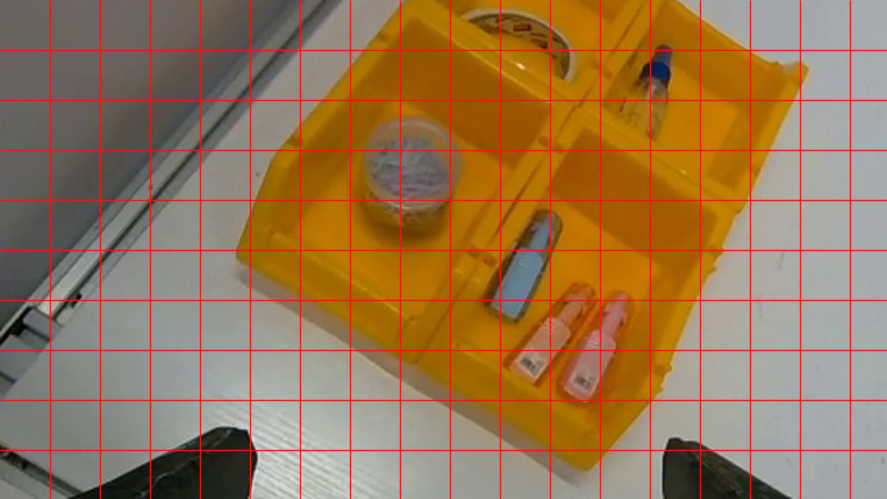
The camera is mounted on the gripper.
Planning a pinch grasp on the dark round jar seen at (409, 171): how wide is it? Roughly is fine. Best guess: 6 centimetres.
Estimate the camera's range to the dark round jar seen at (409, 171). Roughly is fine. Looks like 45 centimetres.
